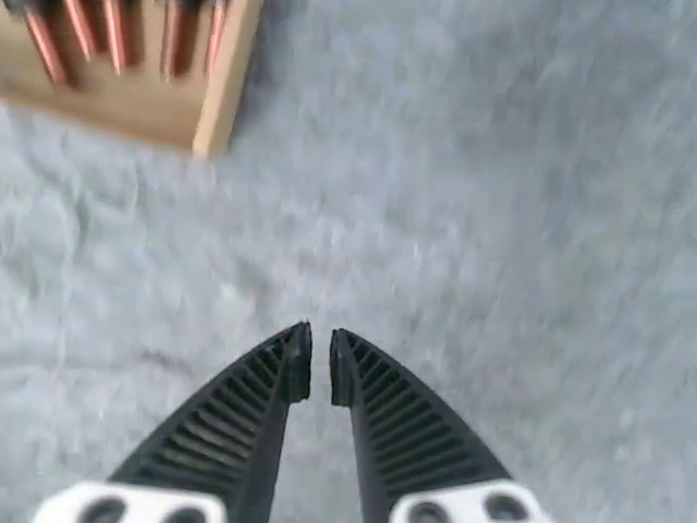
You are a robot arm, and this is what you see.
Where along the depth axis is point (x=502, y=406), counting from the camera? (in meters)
Roughly 0.25 meters.
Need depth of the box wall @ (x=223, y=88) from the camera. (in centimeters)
Around 21 centimeters.
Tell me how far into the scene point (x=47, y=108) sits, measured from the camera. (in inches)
Roughly 9 inches from the viewpoint.
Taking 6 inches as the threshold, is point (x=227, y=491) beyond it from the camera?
no
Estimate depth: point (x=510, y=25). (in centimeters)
Somewhere near 22 centimeters.
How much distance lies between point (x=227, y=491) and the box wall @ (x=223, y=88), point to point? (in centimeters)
Around 17 centimeters, point to point.
